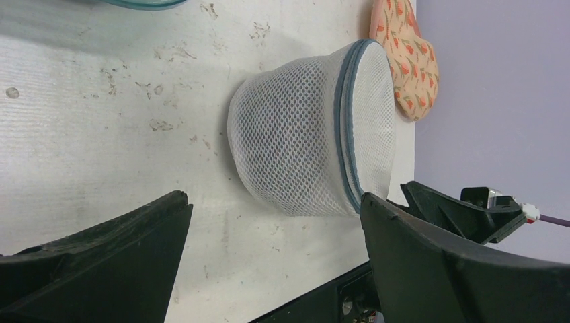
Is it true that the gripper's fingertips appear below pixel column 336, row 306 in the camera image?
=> No.
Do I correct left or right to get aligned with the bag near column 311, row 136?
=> right
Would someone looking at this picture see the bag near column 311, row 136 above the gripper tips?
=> Yes.
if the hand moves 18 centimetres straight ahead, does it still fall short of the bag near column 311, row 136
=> No.
